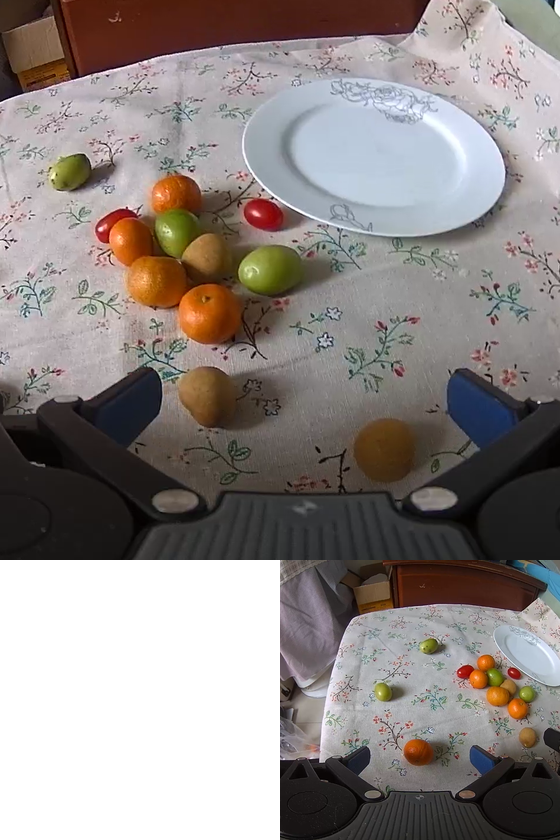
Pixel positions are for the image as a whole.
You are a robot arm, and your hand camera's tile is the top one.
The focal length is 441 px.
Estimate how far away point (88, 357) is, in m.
0.221
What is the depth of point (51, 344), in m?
0.225
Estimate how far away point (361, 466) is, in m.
0.178
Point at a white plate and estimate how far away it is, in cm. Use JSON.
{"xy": [476, 154], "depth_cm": 32.5}
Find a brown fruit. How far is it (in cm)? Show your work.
Location: (207, 395)
Edge pixels: (189, 369), (231, 421)
Size in the image = sqrt((231 - 189)**2 + (421 - 369)**2) = 67 px
Real size ~ 3.0 cm
Distance from the camera = focal length * real size / size in the image = 441 * 3.0 / 67 = 19.7 cm
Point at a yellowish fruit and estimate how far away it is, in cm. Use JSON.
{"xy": [384, 447], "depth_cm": 17.4}
